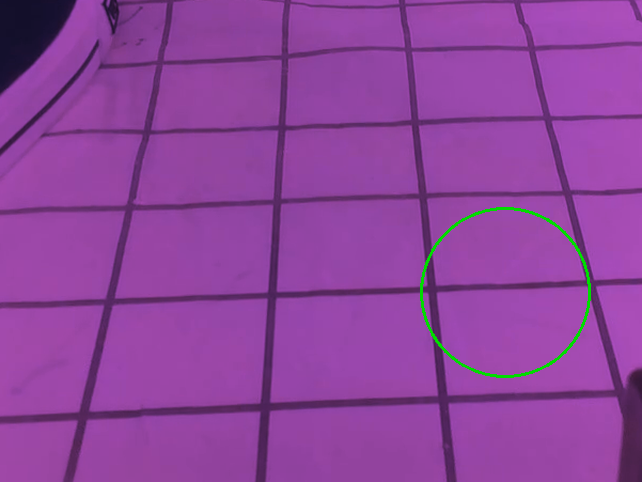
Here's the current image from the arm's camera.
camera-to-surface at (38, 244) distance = 14 in
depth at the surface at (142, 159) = 15 in
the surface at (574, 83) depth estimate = 15 in
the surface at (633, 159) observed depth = 14 in
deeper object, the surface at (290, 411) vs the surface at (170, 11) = the surface at (170, 11)
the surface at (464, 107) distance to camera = 15 in
